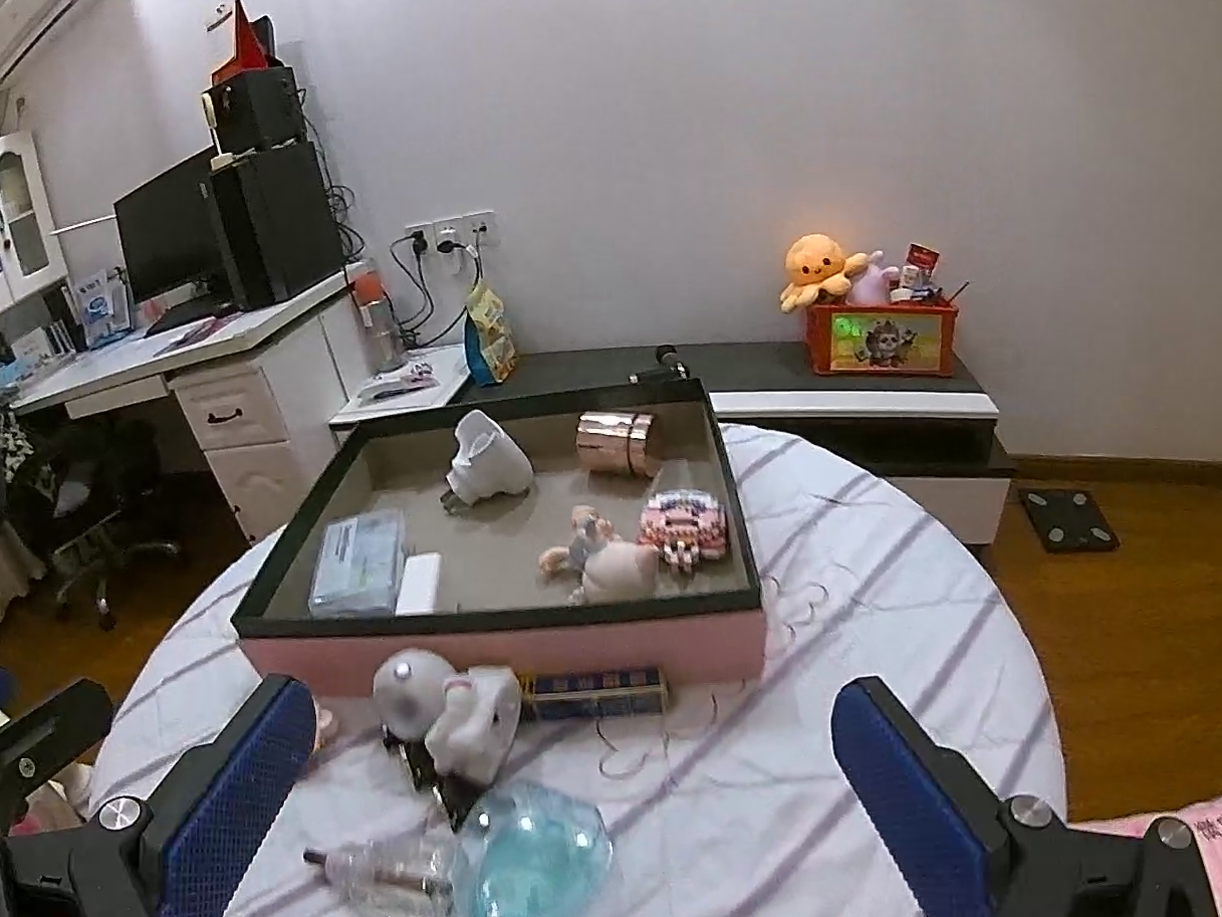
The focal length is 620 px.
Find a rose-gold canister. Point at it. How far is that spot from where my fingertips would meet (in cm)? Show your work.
Where the fingertips would meet: pixel (574, 678), depth ≈ 12.9 cm
Rose-gold canister: pixel (612, 441), depth ≈ 42.2 cm
Forward = object depth - fingertip depth = 42.2 - 12.9 = 29.3 cm
Right of the fingertips ≈ 2.8 cm
Down from the fingertips ≈ -8.1 cm
Straight-line distance = √(forward² + right² + down²) = √(29.3² + 2.8² + (-8.1)²) = 30.5 cm
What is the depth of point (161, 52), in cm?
118.9
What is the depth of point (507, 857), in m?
0.227
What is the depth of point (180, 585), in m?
1.650
